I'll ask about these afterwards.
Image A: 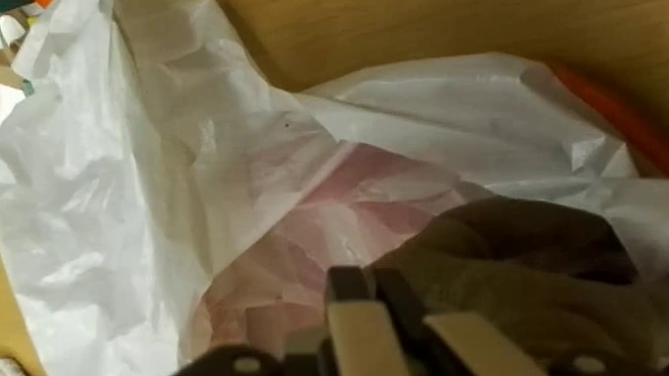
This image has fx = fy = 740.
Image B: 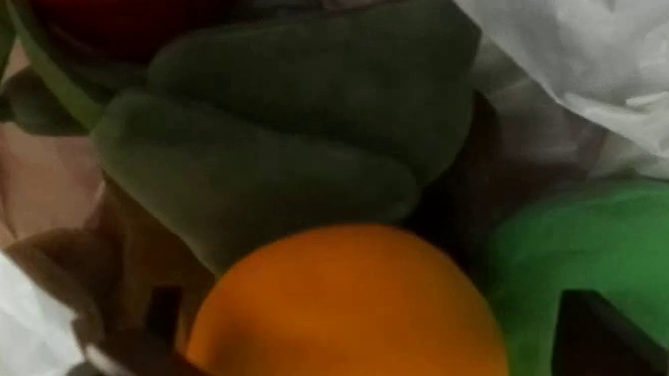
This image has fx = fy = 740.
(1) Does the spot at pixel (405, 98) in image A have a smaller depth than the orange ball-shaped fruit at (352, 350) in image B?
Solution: No
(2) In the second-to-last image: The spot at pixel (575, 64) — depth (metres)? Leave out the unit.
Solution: 0.286
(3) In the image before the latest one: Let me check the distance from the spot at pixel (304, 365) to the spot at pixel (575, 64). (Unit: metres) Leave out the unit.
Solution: 0.197
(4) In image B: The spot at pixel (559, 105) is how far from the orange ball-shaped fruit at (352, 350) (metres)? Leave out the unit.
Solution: 0.084
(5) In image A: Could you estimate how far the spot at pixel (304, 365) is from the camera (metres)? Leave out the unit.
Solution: 0.129
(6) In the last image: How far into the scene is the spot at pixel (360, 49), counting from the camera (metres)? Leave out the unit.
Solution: 0.171
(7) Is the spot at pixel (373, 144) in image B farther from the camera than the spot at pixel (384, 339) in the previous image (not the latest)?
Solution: Yes
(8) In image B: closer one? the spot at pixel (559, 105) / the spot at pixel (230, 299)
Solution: spot at pixel (230, 299)
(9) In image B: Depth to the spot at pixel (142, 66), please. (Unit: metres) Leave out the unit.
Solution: 0.175
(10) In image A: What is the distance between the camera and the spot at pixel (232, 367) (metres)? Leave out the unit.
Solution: 0.116
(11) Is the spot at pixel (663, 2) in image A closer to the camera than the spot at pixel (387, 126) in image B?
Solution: No
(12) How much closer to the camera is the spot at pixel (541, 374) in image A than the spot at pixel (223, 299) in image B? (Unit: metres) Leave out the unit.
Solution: 0.032
